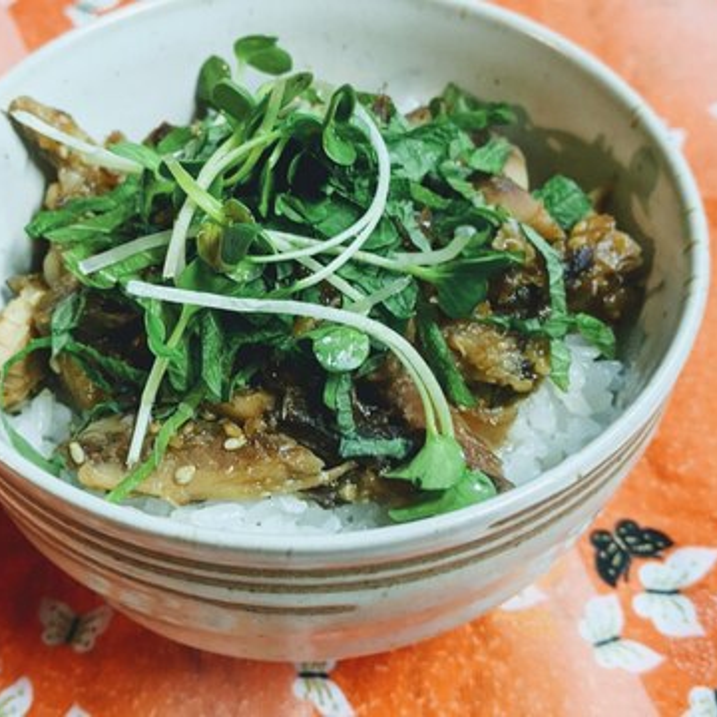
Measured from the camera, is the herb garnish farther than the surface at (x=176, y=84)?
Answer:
no
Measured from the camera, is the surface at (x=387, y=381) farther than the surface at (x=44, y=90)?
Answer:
no
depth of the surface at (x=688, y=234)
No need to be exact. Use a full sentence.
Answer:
Along the camera's viewing axis, the surface at (x=688, y=234) is 9 in out.
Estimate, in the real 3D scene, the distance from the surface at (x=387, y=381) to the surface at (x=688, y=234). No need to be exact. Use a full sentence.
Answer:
The surface at (x=387, y=381) and the surface at (x=688, y=234) are 2 in apart.
